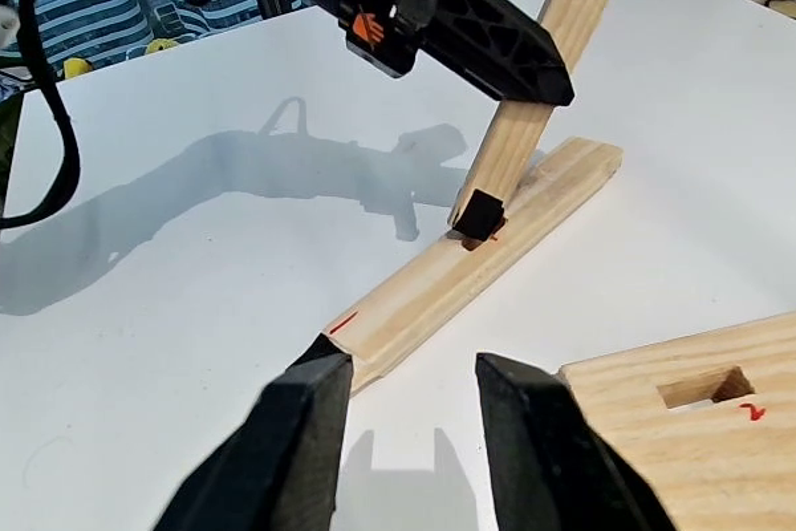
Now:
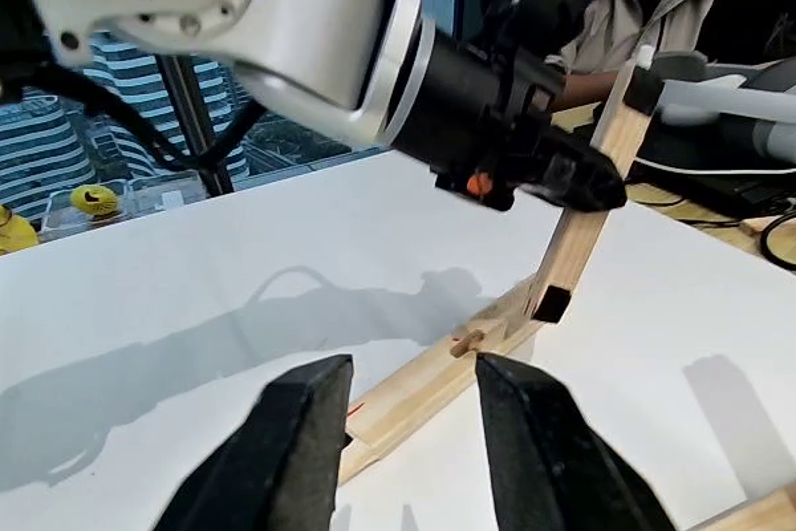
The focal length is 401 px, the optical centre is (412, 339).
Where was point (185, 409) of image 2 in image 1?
[277, 201]
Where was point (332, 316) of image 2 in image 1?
[416, 126]
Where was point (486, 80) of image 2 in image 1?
out of view
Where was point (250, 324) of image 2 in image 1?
[333, 131]
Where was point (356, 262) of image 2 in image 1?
[442, 73]
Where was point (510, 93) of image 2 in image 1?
out of view
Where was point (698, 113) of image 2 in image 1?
out of view
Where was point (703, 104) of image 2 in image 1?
out of view
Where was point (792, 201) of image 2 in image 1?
out of view
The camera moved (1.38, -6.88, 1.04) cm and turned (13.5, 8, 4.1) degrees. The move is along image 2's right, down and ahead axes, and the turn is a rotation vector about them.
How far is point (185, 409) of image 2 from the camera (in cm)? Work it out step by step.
Match in image 1: (277, 201)
Lens distortion: small
Corrected for the turn = (277, 201) rotated by (-13.5, -8, -4.1) degrees = (213, 307)
Shift in y = 307 − 409 = -102 px
Pixels from centre = 307 − 339 = -32 px
Depth = (focal length × move down − pixels from centre × move ahead) / shift = (401 × (-6.88) − (-32) × 1.04) / (-102) = (-2758.88 − (-33.28)) / (-102) = -2725.6 / (-102) = 26.7 cm
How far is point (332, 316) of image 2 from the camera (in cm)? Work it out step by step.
Match in image 1: (416, 126)
Lens distortion: small
Corrected for the turn = (416, 126) rotated by (-13.5, -8, -4.1) degrees = (351, 236)
Shift in y = 236 − 316 = -80 px
Pixels from centre = 236 − 339 = -103 px
Depth = (focal length × move down − pixels from centre × move ahead) / shift = (401 × (-6.88) − (-103) × 1.04) / (-80) = (-2758.88 − (-107.12)) / (-80) = -2651.76 / (-80) = 33.1 cm
